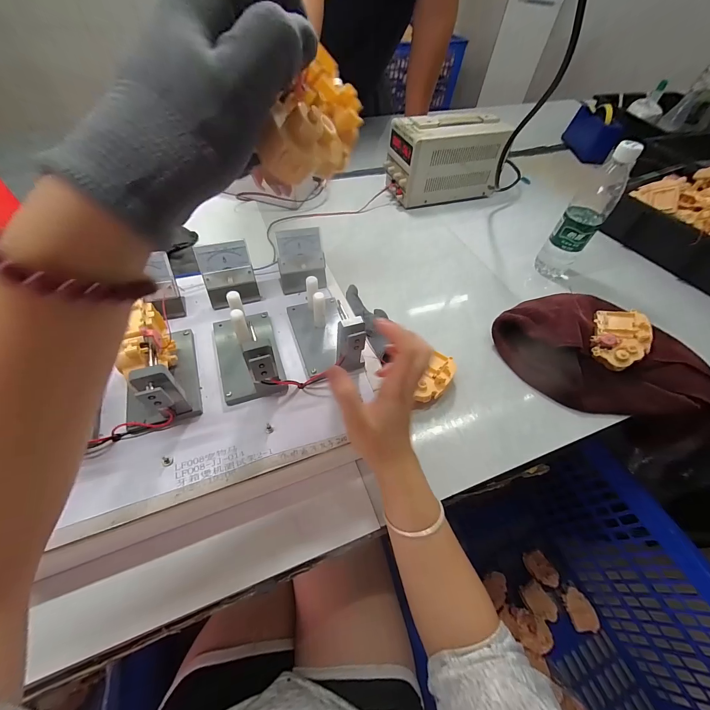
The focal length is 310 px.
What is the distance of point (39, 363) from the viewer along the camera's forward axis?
0.431 feet

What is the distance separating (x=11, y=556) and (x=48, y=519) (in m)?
0.020

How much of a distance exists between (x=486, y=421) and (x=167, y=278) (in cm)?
45.3

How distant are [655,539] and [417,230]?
2.927ft

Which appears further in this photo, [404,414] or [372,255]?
[372,255]

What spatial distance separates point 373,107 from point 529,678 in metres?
1.404

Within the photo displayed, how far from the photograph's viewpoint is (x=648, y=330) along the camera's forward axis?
1.524 feet

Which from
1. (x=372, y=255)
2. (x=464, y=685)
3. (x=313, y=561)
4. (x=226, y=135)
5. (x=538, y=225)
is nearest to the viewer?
(x=226, y=135)

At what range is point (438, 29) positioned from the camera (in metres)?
0.747

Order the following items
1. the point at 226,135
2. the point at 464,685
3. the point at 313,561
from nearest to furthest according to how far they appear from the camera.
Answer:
the point at 226,135 → the point at 464,685 → the point at 313,561

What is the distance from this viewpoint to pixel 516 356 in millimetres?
480

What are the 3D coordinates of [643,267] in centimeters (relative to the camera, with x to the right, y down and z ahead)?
(62.4, -18.8, 66.6)

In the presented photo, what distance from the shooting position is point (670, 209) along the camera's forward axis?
2.038 feet

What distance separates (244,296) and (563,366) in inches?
18.70

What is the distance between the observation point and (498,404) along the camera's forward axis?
0.444 m

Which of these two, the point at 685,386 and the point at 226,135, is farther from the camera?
the point at 685,386

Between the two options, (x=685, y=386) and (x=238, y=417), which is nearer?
(x=238, y=417)

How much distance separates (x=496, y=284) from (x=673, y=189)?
0.416m

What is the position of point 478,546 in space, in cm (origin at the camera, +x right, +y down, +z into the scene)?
(38.0, 58.8, 94.5)

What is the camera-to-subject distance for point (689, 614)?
677mm

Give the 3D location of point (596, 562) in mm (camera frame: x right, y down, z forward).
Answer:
(684, 588, 871)

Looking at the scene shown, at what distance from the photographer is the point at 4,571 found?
0.153 meters

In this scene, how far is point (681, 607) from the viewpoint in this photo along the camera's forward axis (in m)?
0.688
